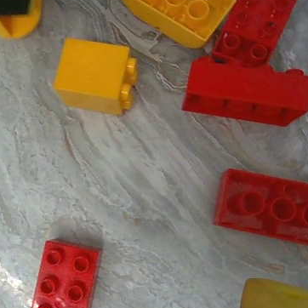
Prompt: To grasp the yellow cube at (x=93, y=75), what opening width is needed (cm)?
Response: 4.8

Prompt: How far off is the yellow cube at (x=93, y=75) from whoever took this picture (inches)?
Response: 7.4

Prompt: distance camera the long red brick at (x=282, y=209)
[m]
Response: 0.177

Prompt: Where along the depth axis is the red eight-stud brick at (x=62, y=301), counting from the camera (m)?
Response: 0.185

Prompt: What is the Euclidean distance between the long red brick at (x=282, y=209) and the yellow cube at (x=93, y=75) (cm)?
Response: 12.7

